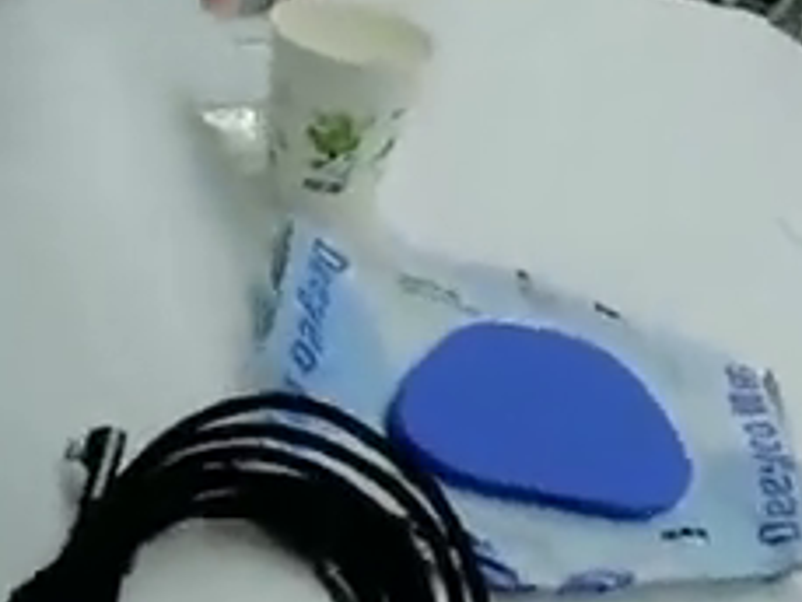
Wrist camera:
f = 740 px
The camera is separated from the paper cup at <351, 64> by 0.27 meters.
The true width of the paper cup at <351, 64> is 0.06 meters.
